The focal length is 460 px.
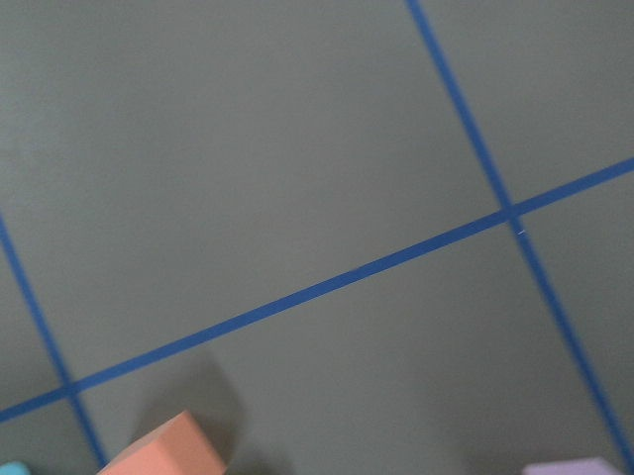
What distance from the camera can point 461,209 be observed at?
14.43 inches

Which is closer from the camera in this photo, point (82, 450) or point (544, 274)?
point (544, 274)

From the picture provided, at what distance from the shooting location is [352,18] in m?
0.372

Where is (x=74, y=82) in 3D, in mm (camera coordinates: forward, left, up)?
(387, 204, 132)

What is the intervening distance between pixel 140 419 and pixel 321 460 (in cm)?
15.5

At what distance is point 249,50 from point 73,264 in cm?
23.1

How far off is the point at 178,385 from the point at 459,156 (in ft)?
0.970

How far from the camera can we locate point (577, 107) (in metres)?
0.361

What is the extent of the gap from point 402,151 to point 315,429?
23.6 centimetres

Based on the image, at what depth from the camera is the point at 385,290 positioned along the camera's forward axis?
371mm

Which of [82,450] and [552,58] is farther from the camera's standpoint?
[82,450]

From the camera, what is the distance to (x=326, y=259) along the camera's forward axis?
374 mm

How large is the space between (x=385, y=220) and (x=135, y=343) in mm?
232

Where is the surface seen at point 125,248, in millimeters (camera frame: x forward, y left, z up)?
(385, 160, -8)

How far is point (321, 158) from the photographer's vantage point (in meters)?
0.374

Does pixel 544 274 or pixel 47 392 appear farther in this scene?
pixel 47 392

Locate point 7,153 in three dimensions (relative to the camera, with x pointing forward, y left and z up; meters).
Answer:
(0.391, 0.264, 0.073)

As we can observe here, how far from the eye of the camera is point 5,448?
0.393 metres

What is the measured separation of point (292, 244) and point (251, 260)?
0.121 ft

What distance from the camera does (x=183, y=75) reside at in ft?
1.250

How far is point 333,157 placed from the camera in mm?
373
